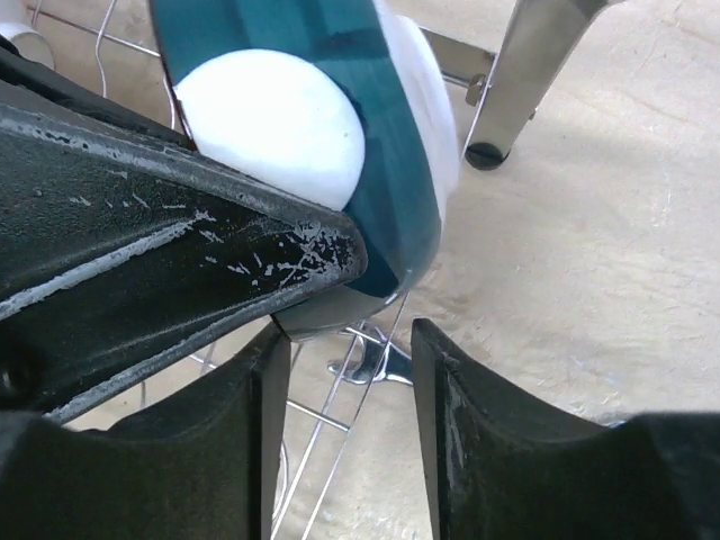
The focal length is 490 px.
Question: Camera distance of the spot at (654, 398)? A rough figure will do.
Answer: 24 cm.

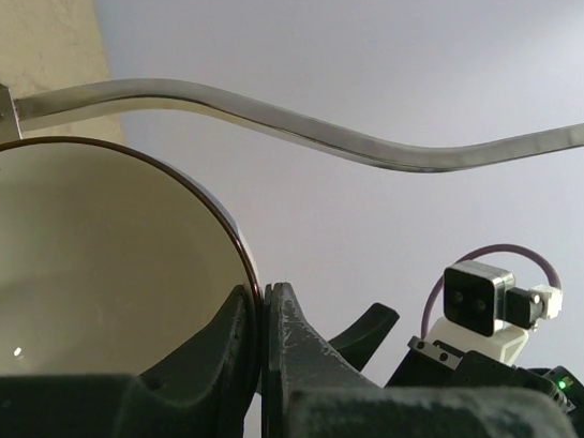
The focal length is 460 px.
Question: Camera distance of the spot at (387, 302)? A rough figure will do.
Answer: 68 cm.

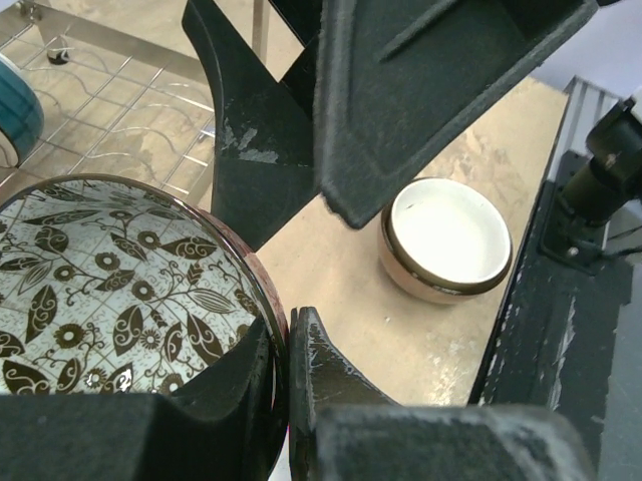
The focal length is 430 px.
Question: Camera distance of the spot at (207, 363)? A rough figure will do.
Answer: 16 cm.

